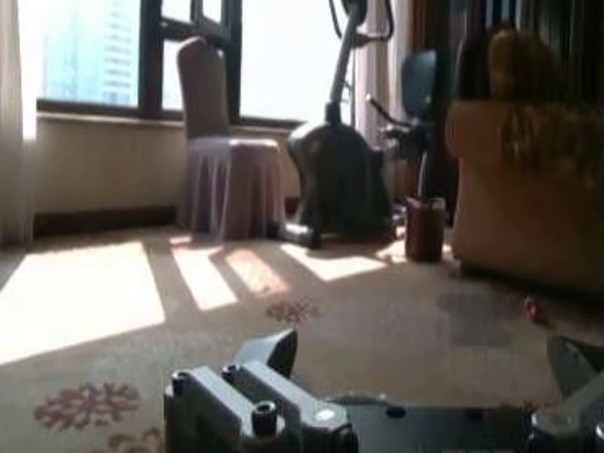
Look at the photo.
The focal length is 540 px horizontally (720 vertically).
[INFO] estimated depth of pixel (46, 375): 60.0 in
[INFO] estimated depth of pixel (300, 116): 174.0 in
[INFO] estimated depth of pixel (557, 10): 156.3 in
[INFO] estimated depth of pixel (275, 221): 131.3 in
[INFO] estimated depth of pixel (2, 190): 111.5 in
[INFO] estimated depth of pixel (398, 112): 191.6 in
